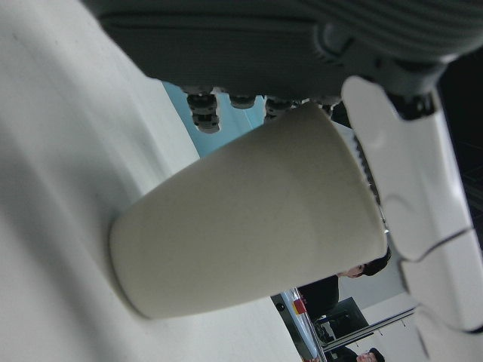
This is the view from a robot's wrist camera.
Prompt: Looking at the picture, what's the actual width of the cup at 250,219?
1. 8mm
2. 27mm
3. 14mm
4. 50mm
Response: 4.

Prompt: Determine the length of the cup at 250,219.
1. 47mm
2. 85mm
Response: 2.

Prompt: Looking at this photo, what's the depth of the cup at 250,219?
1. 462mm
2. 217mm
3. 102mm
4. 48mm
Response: 3.

